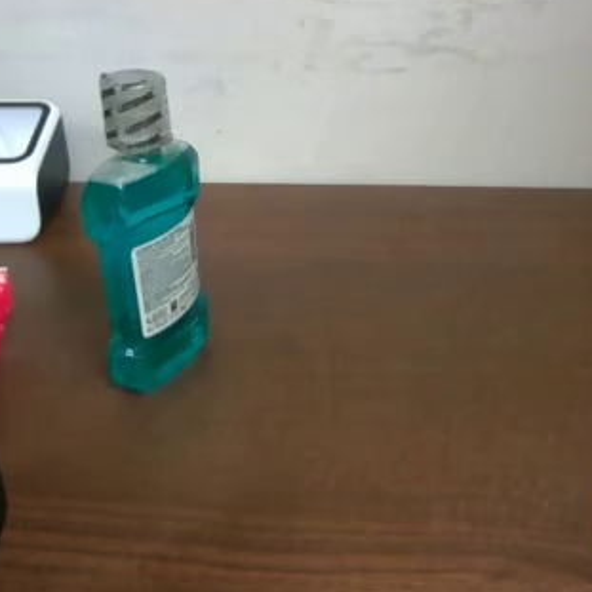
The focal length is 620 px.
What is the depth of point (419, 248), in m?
0.52
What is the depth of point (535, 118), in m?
0.59
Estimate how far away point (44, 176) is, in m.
0.52
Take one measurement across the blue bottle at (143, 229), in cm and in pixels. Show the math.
True span ≈ 17.7 cm
Opposite edges: (132, 70), (155, 389)
Span in pixels = √((155 - 132)² + (389 - 70)²) = 320 px
